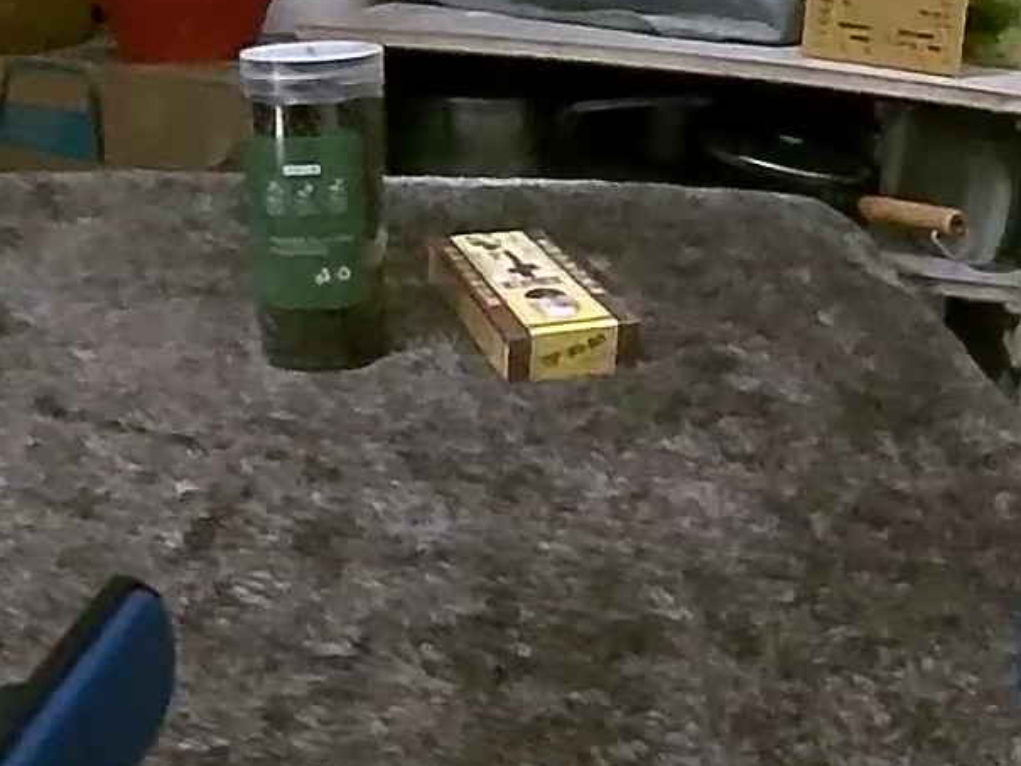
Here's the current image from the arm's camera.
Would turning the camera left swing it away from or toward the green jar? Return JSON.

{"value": "toward"}

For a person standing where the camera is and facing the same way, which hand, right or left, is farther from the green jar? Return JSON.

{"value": "right"}

